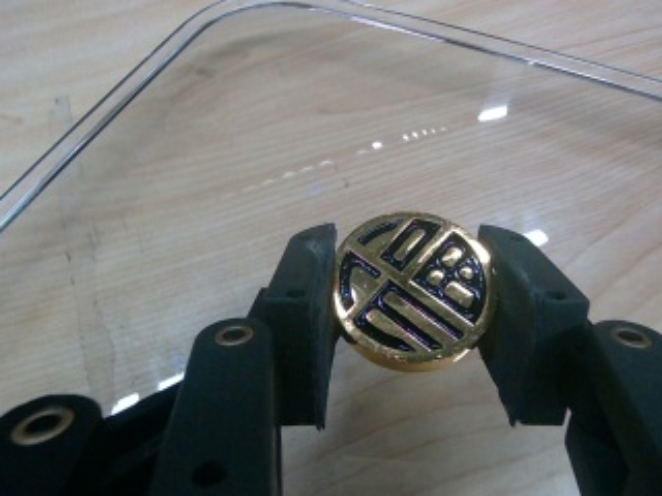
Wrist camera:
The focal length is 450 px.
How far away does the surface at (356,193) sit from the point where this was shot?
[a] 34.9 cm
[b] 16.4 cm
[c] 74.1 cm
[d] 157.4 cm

b

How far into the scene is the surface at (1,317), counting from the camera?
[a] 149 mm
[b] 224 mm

a

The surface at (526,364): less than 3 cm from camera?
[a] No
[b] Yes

a

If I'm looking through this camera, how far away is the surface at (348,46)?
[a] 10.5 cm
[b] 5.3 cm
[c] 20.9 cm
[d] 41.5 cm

c

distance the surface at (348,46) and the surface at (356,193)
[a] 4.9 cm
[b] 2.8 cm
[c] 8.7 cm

c

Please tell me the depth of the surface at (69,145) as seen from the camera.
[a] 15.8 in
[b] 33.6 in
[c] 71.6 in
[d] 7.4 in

d

